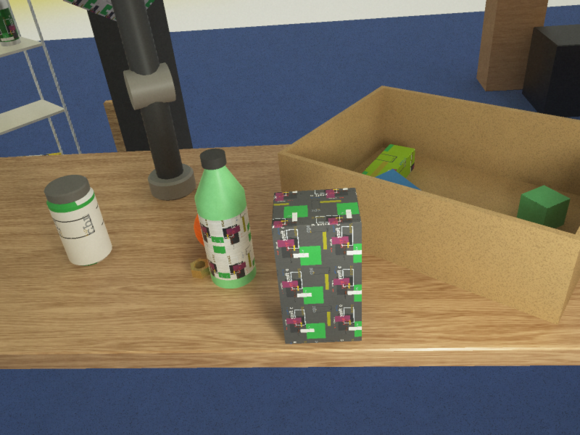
the jar at (x=78, y=220) z-depth: 71.4cm
the nut at (x=200, y=268) distance from viewpoint: 71.4cm
est. distance the spot at pixel (x=567, y=428) to the jar at (x=78, y=220): 127.5cm
nearer item, the cube at (x=544, y=206) vs the box at (x=319, y=264): The box
